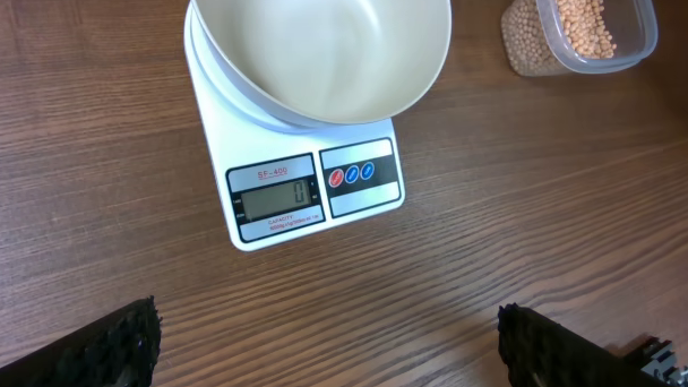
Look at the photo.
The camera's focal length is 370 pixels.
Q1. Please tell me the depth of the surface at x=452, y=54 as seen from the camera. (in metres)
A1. 0.378 metres

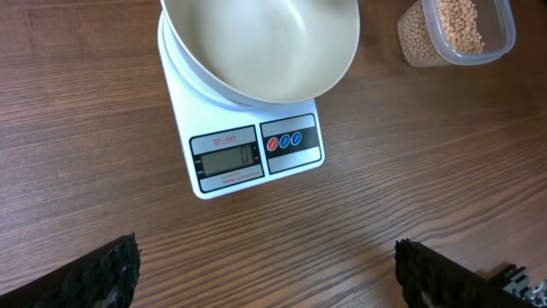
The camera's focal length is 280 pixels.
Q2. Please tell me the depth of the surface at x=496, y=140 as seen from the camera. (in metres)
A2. 0.471 metres

